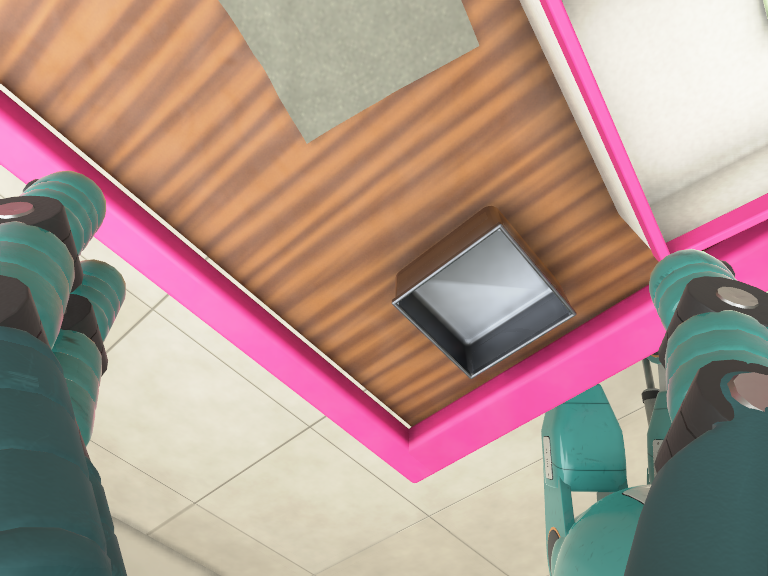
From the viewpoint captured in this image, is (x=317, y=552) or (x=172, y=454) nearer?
(x=172, y=454)

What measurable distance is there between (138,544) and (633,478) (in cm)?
179.8

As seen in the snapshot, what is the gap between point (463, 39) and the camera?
39.4 centimetres

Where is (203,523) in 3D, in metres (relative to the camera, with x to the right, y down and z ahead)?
(-0.675, 0.880, 1.924)

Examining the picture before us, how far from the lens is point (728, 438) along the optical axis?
0.070 metres

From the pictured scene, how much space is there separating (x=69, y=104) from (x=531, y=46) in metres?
0.379

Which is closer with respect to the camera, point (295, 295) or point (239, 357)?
point (295, 295)

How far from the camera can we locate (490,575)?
2.061 meters

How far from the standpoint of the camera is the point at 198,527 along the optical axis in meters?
1.937

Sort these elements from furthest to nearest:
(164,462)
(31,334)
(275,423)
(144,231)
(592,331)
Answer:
(164,462), (275,423), (592,331), (144,231), (31,334)

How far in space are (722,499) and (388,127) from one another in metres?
0.406

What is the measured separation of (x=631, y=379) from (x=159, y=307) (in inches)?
53.60

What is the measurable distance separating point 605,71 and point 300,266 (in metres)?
0.312

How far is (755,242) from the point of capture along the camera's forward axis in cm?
44.9

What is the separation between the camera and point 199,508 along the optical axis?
1.876m

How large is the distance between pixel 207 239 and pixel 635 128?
1.284 ft

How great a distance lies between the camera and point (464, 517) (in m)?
1.868

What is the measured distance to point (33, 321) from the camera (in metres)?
0.072

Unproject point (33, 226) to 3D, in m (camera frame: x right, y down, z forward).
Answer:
(-0.062, -0.011, 0.092)

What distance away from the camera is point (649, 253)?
19.24 inches

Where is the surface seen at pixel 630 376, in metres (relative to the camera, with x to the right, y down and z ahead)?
(0.719, 0.258, 1.502)

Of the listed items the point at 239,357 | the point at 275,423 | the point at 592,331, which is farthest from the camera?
the point at 275,423

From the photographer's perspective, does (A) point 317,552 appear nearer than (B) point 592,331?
No
